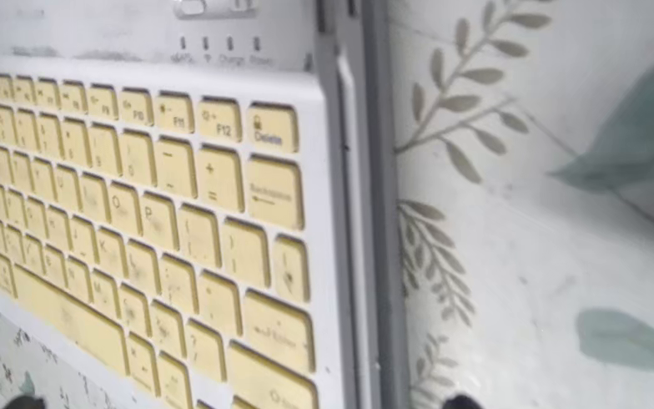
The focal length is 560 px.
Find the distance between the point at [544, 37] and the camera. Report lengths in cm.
10.6 cm
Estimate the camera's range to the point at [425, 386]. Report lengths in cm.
15.1 cm
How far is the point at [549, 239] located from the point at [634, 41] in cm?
3.8 cm
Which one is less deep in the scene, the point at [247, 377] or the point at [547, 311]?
the point at [547, 311]
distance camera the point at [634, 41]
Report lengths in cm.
9.9 cm
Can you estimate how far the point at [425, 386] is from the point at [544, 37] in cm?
8.4 cm
